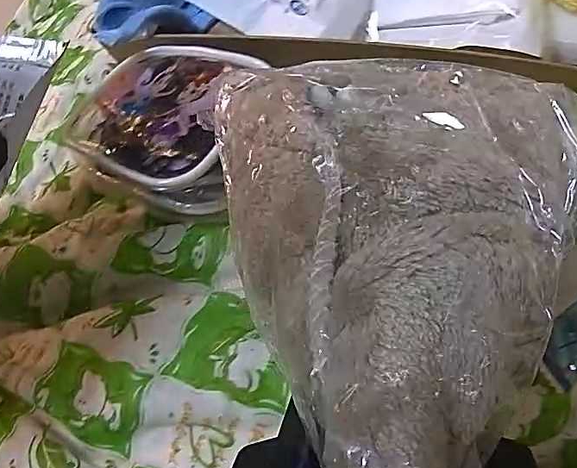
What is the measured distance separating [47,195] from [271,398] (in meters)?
0.157

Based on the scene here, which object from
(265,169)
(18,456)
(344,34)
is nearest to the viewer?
(265,169)

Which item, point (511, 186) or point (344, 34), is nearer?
point (511, 186)

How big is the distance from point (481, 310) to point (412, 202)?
0.023m

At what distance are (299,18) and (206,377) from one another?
0.173 m

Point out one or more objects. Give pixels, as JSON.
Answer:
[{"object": "clear plastic bag", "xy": [401, 268]}]

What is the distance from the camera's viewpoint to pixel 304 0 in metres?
0.245

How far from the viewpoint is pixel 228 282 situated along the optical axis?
0.197 metres

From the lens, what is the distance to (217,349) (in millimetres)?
180

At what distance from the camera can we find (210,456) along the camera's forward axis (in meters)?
0.164

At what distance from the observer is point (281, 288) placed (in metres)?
0.092

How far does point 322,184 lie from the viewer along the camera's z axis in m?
0.094

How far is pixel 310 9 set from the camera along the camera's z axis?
0.244 metres

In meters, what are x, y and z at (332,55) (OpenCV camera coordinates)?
(0.018, -0.079, 0.227)

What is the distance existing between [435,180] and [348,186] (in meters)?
0.016

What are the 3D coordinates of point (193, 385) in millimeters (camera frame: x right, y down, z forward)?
(-33, 51, 174)

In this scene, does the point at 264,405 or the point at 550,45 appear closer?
the point at 264,405

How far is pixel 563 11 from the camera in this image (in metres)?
0.218
